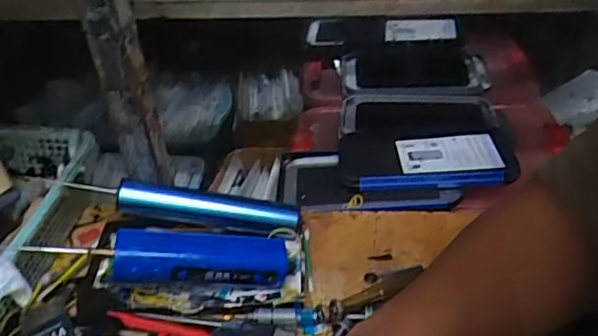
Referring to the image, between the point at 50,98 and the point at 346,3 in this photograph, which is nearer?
the point at 346,3

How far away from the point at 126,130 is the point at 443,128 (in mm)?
334

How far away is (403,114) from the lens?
64.8 centimetres

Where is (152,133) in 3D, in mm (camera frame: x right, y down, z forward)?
(-121, -29, 467)

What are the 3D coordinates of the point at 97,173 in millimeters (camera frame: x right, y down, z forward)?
(-255, 7, 716)

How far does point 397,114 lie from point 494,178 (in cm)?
15.3

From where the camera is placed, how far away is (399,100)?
2.201ft

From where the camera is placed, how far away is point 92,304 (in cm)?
42.5

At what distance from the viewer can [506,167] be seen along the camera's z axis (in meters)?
0.54

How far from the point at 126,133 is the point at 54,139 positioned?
0.12 m

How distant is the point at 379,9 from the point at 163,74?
52.3 cm

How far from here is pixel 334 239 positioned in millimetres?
498

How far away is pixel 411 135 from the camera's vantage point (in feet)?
1.99

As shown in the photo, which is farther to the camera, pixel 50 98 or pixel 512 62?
pixel 50 98

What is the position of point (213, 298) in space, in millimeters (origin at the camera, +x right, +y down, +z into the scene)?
(-68, 104, 450)

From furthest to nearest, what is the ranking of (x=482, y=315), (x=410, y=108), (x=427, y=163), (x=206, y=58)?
(x=206, y=58) > (x=410, y=108) > (x=427, y=163) > (x=482, y=315)

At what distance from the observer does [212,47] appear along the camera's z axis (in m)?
0.80

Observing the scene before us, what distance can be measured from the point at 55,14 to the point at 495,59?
0.55 metres

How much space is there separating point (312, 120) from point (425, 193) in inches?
8.16

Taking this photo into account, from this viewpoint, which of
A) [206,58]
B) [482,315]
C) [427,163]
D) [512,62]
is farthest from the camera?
[206,58]

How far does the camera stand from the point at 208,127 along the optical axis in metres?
0.81

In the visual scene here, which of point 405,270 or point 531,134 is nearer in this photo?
point 405,270

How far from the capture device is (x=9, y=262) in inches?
15.66
